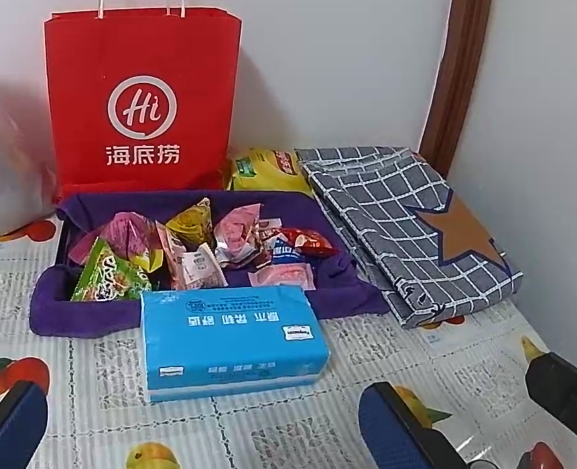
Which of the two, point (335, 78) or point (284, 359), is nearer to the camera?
point (284, 359)

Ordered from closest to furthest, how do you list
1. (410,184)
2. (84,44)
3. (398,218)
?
1. (84,44)
2. (398,218)
3. (410,184)

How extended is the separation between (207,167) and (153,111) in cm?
10.9

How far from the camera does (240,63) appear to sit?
59.7cm

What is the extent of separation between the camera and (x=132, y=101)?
44.9 cm

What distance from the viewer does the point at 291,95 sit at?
2.175 ft

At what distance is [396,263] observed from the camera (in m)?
0.483

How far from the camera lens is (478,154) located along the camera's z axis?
73.8cm

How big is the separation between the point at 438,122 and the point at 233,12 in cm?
45.8

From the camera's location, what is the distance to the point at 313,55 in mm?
636

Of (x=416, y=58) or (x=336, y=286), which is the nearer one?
(x=336, y=286)

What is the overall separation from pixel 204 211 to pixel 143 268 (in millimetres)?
114

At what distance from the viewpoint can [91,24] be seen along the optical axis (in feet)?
1.221

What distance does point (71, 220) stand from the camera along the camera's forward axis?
1.494 ft

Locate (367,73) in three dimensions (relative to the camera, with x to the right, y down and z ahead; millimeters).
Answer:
(152, -290, 695)

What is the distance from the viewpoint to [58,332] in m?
0.338

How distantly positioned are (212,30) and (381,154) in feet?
1.227

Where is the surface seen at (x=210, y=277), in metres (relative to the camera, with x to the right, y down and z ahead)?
(-0.082, 0.045, 0.422)

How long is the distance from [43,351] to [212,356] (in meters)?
0.173

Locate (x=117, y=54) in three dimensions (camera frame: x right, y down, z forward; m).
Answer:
(-0.185, -0.212, 0.407)

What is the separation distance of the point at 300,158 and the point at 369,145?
20.2 cm

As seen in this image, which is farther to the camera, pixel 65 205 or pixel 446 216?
pixel 446 216

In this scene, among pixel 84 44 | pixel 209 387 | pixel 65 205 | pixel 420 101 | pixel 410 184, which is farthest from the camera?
pixel 420 101
